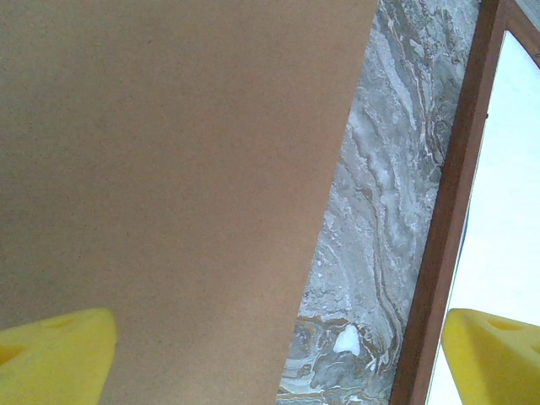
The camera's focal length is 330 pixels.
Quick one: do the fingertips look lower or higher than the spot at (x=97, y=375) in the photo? Higher.
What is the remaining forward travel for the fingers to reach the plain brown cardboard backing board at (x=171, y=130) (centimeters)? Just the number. 7.8
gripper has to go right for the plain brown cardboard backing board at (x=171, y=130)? No.
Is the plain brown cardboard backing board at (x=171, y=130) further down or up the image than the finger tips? Up.
